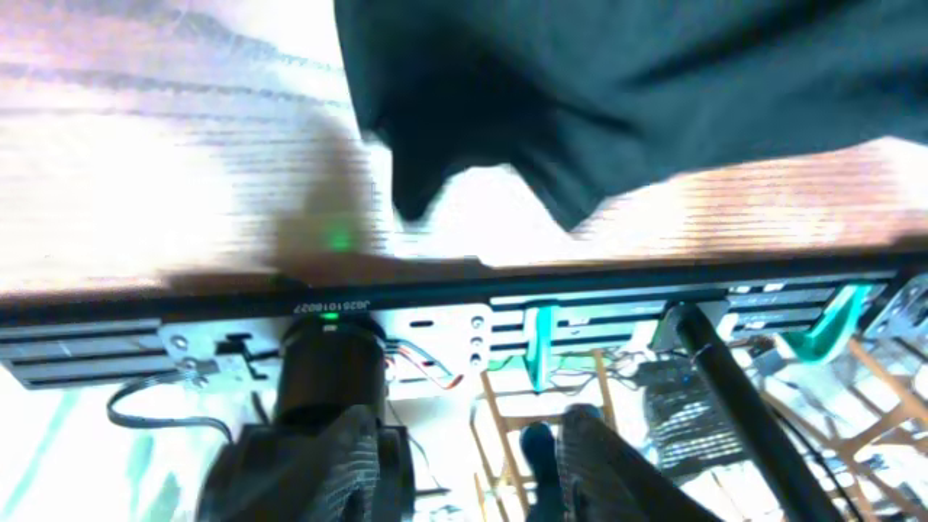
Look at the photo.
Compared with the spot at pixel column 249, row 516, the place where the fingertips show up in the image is higher.
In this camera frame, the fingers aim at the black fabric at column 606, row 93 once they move up.
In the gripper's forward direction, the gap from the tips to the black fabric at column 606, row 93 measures 7.3 inches.
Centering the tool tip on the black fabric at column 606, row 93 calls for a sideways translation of 2.8 inches right.
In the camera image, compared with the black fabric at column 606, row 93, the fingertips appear lower.
